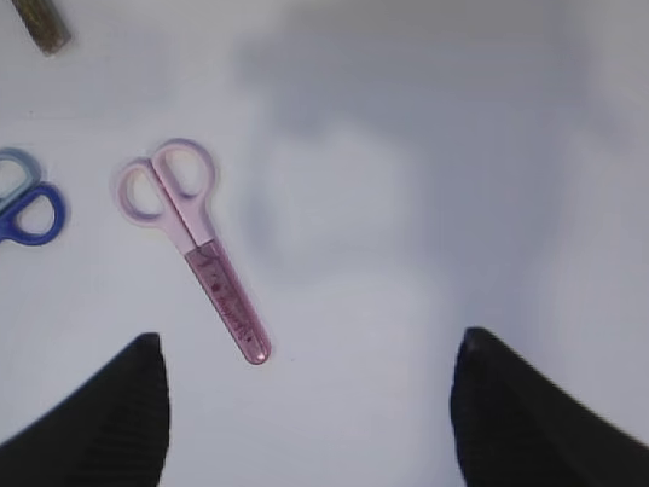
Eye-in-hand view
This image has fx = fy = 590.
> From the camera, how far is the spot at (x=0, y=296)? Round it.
33 centimetres.
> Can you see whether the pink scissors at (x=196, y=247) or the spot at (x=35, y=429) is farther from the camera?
The pink scissors at (x=196, y=247).
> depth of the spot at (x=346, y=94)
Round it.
29 centimetres.
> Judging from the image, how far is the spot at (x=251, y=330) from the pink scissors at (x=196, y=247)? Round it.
5 centimetres.
